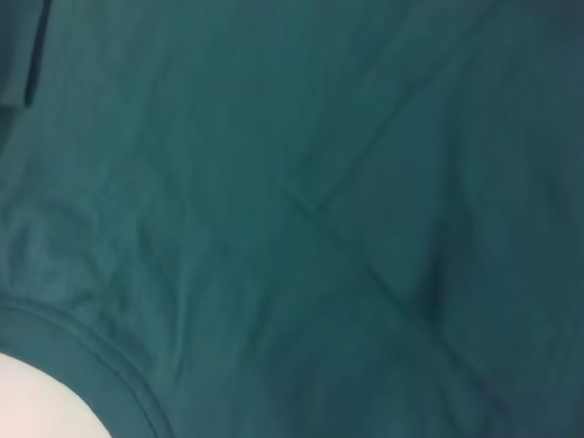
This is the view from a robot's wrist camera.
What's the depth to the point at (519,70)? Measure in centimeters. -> Estimated at 21.9 cm.
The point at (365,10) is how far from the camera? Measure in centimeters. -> That's 25.6 cm.
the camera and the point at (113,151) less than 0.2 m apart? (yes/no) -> No.
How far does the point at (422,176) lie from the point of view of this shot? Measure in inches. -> Estimated at 9.1 in.
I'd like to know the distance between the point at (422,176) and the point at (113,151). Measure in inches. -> Approximately 6.2 in.
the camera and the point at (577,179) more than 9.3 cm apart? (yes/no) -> Yes.
